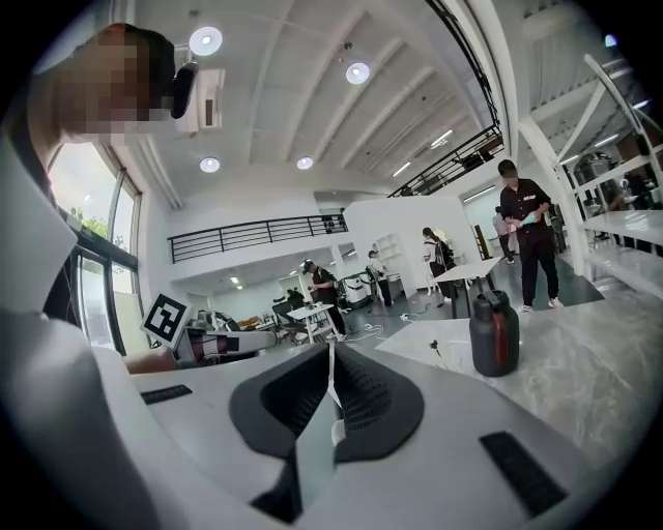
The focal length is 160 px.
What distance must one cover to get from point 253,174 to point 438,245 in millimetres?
6079

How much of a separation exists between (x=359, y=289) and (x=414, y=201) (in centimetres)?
297.2

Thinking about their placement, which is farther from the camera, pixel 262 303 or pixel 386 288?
pixel 262 303

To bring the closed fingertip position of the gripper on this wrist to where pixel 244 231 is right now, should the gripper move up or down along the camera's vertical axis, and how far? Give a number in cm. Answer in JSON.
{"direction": "up", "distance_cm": 107.9}

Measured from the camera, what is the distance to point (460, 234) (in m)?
2.92

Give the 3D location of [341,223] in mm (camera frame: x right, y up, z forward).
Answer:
(355, 1735, 6357)

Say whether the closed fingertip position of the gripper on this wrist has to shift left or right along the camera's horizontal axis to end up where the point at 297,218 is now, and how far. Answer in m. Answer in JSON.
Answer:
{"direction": "left", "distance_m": 1.210}

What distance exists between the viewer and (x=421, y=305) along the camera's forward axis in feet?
9.78

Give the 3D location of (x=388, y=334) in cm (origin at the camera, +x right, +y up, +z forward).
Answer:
(89.8, -112.3, 230.1)

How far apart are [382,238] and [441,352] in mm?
4471

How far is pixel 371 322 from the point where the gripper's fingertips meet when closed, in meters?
3.33

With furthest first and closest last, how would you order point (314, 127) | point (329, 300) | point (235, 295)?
point (235, 295), point (314, 127), point (329, 300)

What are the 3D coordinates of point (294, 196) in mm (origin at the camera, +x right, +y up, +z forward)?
(-1420, 2567, 5477)

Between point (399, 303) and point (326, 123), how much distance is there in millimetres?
6298

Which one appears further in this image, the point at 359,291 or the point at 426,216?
the point at 359,291

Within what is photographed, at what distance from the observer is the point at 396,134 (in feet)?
17.23

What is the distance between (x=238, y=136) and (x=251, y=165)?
139.9cm

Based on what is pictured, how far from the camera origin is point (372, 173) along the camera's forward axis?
7734 millimetres

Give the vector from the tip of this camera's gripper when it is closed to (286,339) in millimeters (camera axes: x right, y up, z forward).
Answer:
(-1211, -1902, 3693)

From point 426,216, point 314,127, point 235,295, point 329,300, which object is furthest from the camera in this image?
point 235,295

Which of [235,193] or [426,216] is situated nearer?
[426,216]

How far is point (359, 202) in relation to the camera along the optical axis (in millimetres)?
5235

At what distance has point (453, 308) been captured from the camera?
1564 mm

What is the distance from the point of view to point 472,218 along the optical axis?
4.02m

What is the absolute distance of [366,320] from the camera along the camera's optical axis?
3.36 metres

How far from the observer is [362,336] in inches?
101.09

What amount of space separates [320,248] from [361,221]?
1.74 metres
